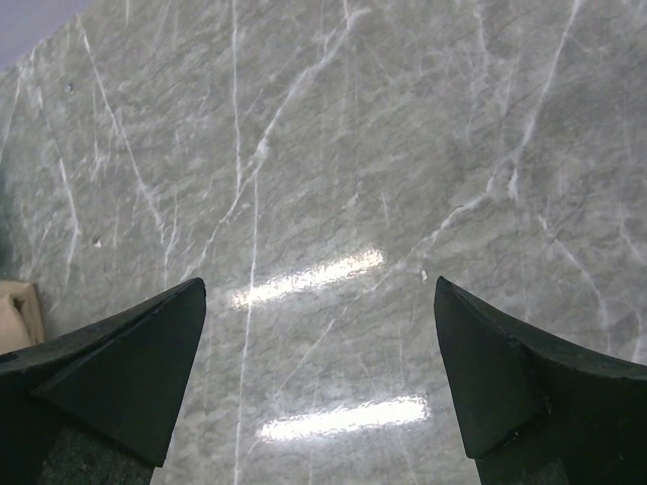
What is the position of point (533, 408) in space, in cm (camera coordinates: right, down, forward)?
(3.9, 3.2, 7.5)

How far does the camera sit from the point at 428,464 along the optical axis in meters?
0.296

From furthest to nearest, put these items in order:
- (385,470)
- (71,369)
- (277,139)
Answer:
(277,139) → (385,470) → (71,369)

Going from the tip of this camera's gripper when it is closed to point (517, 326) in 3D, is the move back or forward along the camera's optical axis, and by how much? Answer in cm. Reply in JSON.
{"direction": "back", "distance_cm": 5.2}

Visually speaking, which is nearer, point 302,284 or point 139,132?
point 302,284

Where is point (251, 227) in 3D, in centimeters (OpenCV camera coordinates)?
(-7.4, -1.2, 36.8)

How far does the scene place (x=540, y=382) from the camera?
7.3 cm

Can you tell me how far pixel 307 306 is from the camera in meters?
0.341

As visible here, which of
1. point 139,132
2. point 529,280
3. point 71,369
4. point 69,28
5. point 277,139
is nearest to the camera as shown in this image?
point 71,369

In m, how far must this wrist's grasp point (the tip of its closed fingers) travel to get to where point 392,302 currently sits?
0.175

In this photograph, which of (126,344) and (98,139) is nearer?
(126,344)

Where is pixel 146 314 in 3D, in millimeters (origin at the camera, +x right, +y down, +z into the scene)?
(-50, 20, 106)

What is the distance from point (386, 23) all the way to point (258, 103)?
133 millimetres

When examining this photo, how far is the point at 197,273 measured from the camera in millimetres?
390

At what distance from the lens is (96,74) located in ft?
1.520

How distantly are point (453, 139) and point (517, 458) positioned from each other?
0.256 meters

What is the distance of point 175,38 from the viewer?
41.7cm

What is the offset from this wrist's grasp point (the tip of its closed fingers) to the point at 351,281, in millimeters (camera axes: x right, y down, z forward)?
(22, 15, 178)

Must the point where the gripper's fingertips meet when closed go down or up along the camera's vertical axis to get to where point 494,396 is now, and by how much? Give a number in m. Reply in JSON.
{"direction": "down", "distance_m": 0.018}

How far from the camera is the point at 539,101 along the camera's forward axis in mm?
280

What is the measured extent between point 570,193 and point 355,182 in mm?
157

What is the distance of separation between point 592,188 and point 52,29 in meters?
0.622

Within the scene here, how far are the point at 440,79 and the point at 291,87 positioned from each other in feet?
0.433

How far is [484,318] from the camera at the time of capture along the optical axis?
0.336 ft

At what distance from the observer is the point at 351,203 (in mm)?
331

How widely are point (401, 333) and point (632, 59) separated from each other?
0.245 metres

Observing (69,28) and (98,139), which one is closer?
(98,139)
